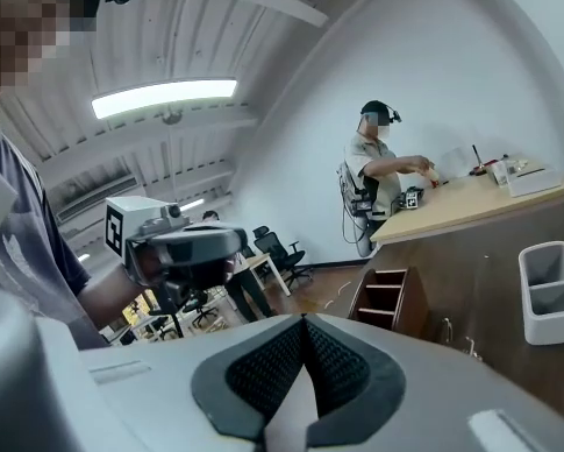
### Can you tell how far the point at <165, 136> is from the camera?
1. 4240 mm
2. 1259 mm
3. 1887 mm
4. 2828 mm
3

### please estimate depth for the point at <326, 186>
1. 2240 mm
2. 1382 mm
1

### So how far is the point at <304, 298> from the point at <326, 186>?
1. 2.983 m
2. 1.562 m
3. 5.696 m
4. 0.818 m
2

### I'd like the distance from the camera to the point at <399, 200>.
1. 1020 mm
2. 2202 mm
1

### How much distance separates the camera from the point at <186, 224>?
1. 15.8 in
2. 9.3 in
2

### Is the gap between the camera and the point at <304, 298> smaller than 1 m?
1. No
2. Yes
1

